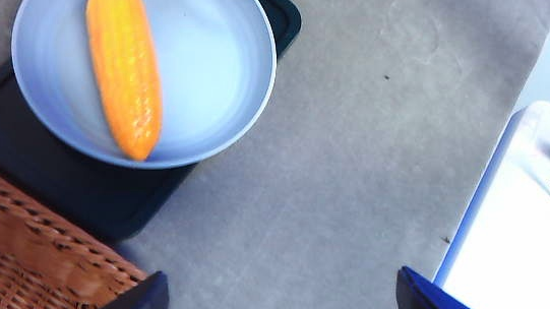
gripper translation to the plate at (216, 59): 2 inches to the left, 1 inch up and 12 inches forward
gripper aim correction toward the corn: 5 inches to the left and 1 inch up
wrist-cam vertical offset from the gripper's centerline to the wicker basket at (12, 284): 5 inches down
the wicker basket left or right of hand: Left
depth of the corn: 14 inches
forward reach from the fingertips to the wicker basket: 7 inches
